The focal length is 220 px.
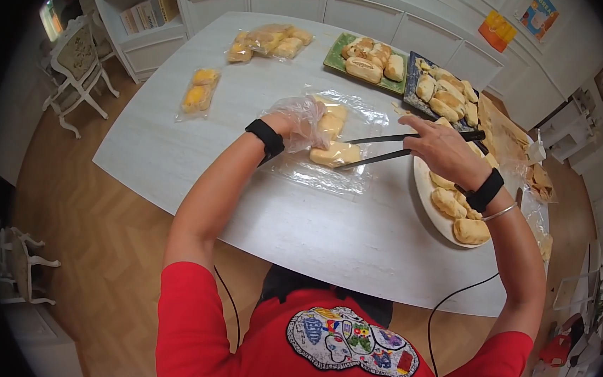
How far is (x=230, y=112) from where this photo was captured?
1.484 ft

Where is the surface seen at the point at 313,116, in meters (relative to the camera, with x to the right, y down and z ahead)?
(0.020, -0.123, 0.358)

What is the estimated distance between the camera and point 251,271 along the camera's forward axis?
1.01 metres

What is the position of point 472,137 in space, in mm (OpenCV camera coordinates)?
(261, -82, 250)

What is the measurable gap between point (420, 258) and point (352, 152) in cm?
25.7

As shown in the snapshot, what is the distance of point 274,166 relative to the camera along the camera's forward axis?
416 mm

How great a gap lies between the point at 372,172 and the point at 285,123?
0.709 ft

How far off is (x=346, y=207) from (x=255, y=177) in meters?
0.18

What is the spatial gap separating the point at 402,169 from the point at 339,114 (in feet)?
0.60

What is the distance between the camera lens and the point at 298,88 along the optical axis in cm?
49.0

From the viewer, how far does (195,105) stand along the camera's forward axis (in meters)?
0.44

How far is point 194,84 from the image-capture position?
0.46 metres

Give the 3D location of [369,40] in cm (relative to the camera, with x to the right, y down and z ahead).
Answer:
(20.2, -46.9, 54.1)

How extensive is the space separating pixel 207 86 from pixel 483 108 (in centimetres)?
88.5

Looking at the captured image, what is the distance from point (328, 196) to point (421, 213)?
8.21 inches

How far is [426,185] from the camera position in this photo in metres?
0.41

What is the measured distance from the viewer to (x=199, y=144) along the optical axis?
429 millimetres

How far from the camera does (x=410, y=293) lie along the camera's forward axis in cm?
34.7

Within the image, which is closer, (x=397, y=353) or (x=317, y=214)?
(x=397, y=353)
